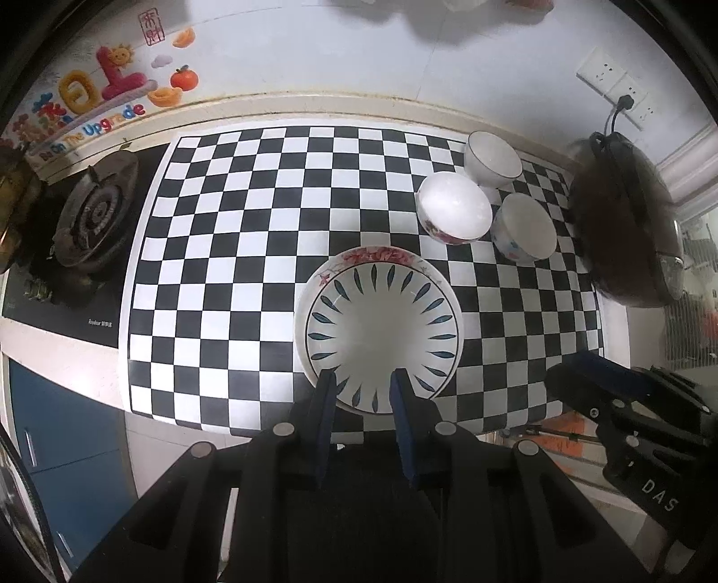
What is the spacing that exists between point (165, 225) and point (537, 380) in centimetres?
63.6

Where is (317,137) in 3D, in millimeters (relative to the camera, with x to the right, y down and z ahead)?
(-74, -287, 406)

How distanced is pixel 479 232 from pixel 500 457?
1.081ft

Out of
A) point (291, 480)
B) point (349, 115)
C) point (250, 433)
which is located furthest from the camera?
point (349, 115)

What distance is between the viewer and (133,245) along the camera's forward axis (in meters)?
0.316

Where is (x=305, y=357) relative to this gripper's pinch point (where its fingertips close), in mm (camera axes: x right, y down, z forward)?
(-59, 22, 154)

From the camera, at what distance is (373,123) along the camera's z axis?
1.399ft

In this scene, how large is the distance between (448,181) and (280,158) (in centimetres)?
26.4

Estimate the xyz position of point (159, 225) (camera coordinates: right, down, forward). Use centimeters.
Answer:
(-32.1, -12.6, 33.8)

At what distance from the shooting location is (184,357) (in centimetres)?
30.8

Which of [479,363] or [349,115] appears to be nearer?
[479,363]

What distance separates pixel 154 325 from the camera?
12.18 inches

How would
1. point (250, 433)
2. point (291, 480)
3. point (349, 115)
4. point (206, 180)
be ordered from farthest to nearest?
1. point (349, 115)
2. point (206, 180)
3. point (250, 433)
4. point (291, 480)

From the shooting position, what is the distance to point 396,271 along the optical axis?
0.327 meters

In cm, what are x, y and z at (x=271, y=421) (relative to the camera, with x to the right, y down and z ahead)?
(-11.1, 14.5, 30.5)

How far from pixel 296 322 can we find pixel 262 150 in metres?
0.311

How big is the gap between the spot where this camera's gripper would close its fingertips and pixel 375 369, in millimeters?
190

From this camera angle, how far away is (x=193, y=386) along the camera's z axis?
0.301 meters

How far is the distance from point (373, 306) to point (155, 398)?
330 mm

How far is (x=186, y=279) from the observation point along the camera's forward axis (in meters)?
0.330

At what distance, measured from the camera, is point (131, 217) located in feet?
1.060

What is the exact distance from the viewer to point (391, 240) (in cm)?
37.6

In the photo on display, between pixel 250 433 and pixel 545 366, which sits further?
pixel 545 366

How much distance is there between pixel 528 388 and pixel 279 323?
14.74 inches

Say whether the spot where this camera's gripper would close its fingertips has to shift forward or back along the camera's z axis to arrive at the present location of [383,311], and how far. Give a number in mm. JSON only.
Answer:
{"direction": "forward", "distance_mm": 202}

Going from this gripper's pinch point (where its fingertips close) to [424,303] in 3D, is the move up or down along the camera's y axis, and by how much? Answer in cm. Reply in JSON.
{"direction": "up", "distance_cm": 3.6}

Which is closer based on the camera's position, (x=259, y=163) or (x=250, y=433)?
(x=250, y=433)
